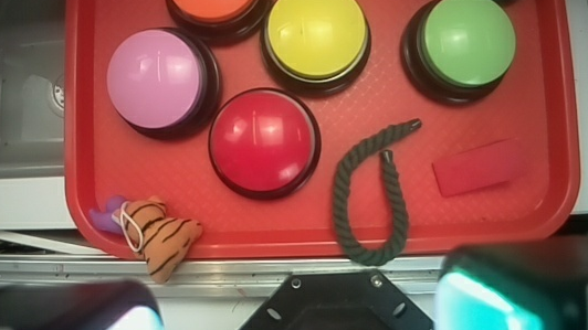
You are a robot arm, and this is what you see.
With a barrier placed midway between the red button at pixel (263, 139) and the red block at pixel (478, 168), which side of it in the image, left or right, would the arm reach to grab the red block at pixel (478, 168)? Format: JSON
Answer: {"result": "right"}
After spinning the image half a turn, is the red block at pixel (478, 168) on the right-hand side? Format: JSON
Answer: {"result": "no"}
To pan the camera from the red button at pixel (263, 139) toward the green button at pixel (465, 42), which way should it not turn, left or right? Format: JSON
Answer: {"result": "left"}
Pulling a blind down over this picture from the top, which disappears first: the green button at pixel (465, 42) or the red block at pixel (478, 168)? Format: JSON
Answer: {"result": "the green button"}
